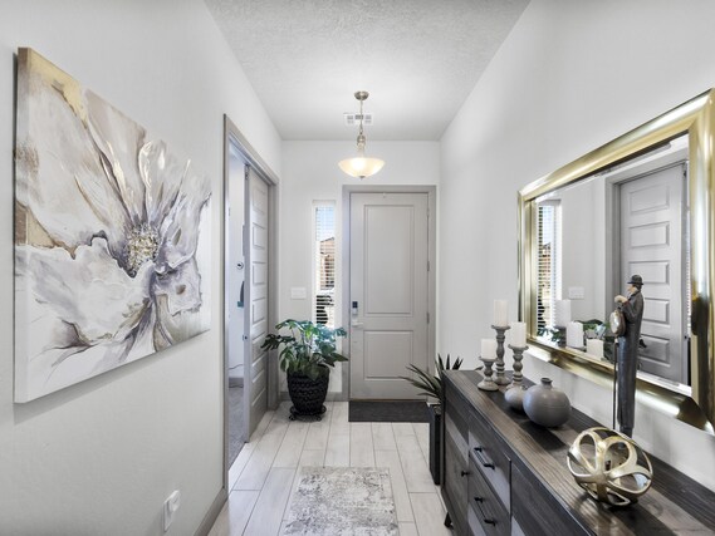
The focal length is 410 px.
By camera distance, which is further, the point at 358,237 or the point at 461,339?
the point at 358,237

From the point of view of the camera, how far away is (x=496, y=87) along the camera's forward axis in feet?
8.49

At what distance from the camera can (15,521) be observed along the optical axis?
35.8 inches

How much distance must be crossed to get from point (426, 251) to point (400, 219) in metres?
0.45

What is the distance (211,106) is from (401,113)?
6.09 feet

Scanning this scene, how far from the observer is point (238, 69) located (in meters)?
2.70

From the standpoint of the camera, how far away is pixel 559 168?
174 centimetres

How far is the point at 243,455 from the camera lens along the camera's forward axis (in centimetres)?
305

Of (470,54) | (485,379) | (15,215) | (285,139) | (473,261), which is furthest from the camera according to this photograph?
(285,139)

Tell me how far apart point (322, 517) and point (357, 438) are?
1096 millimetres

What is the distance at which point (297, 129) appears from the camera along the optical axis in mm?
3992

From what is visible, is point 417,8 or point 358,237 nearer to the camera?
point 417,8

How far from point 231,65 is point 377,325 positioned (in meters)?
2.81

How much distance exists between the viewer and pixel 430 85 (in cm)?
305

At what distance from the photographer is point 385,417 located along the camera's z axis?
387cm

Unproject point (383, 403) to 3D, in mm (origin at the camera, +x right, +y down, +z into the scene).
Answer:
(274, 1418, 4269)

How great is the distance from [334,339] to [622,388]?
10.3 ft

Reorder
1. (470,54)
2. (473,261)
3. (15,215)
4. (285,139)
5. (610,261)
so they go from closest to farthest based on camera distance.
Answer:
(15,215), (610,261), (470,54), (473,261), (285,139)

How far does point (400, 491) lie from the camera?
2565 mm

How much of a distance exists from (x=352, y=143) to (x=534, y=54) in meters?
2.53

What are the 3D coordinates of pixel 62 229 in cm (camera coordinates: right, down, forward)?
(-74, -10, 101)

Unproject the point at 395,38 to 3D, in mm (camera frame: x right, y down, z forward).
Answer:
(220, -1349, 2399)

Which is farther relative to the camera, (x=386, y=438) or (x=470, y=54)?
(x=386, y=438)
